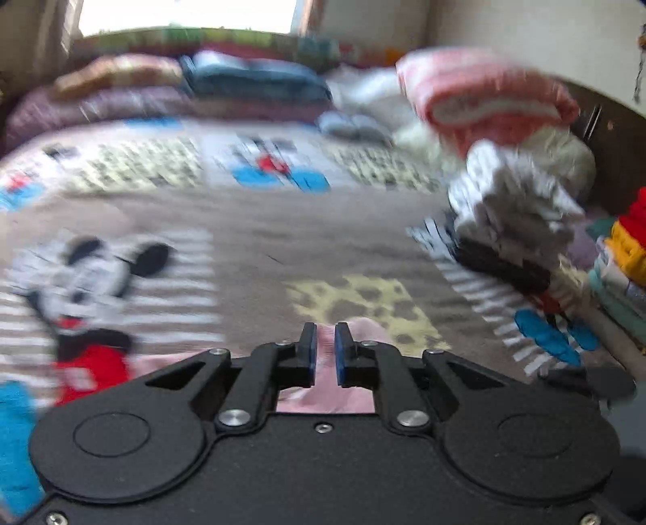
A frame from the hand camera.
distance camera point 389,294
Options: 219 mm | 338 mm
338 mm
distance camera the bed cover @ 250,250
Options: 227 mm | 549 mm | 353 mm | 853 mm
353 mm
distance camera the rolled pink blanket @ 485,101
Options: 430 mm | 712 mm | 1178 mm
712 mm
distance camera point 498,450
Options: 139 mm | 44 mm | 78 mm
44 mm
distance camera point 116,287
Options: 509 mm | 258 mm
258 mm
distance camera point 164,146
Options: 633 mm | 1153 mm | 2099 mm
633 mm
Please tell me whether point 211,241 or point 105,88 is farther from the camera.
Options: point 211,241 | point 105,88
point 105,88
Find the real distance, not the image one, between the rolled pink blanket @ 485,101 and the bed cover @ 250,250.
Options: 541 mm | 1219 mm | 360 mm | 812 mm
812 mm
